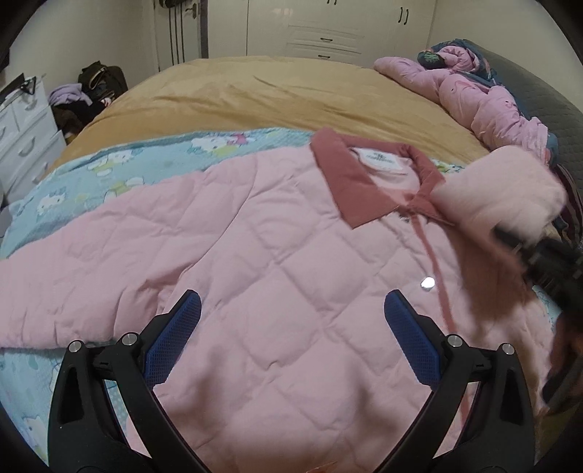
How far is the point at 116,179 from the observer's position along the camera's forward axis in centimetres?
28.4

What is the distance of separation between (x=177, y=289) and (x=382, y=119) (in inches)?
23.43

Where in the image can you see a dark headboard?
[547,98]

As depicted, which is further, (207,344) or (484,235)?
(484,235)

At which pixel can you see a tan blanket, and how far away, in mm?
(273, 95), 545 mm

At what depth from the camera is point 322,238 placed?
22.9 cm

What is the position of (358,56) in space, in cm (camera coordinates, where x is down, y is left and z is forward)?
(-187.3, -71.7, 176.8)

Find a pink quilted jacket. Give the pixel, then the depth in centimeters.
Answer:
[262,254], 20.7 centimeters

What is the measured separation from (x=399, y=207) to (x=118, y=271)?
0.321m

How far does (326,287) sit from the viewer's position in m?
0.197

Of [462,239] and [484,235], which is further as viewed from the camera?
[462,239]

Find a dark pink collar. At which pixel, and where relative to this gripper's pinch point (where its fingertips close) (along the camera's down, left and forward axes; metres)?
(342, 181), offset (-0.096, -0.063, 0.135)

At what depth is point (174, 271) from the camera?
169mm

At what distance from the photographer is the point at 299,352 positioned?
0.517 feet

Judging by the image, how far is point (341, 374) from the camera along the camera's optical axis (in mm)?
147

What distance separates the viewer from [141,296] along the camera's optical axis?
0.486 ft

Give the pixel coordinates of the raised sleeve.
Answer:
(502, 192)

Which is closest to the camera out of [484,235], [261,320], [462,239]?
[261,320]

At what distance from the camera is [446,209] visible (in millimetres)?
252

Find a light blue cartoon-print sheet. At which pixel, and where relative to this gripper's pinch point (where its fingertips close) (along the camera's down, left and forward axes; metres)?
(109, 170), offset (-0.146, 0.331, 0.166)

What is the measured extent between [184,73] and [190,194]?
95.9 centimetres

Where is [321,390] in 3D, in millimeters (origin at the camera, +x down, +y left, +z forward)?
(119, -22, 137)

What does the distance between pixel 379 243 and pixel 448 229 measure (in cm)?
12.6
